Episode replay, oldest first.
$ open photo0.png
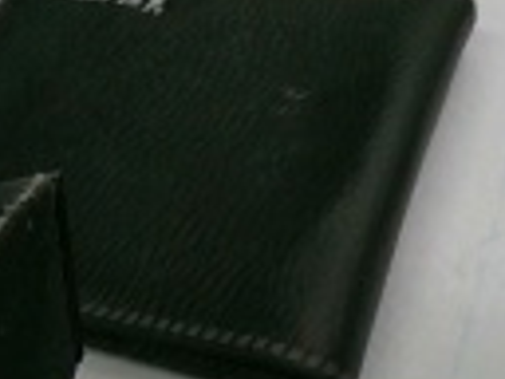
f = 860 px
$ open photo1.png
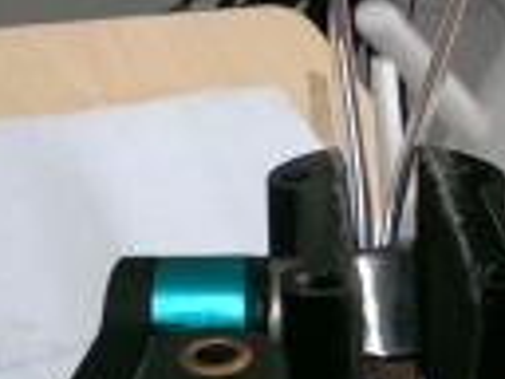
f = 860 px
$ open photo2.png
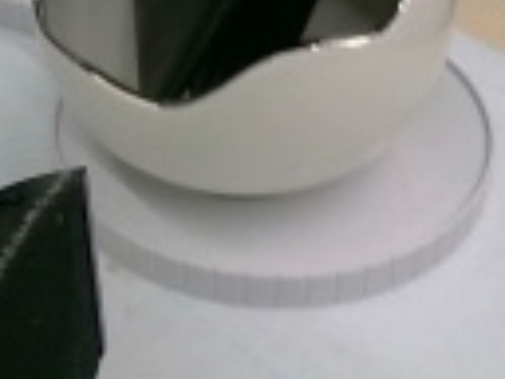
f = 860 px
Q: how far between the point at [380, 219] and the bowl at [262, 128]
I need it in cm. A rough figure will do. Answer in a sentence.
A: I'd say 7 cm.
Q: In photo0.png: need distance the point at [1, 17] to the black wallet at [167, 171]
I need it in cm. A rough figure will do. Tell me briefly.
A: Roughly 7 cm in a straight line.
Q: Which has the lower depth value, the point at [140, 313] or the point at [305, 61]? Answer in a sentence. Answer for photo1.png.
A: The closer one is the point at [140, 313].
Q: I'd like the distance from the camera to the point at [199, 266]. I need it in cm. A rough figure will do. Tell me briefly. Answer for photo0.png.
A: 15 cm or so.
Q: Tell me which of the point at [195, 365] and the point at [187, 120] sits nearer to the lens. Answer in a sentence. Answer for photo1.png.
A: It looks like the point at [195, 365] is nearer.
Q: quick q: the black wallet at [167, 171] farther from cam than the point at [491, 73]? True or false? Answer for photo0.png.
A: false
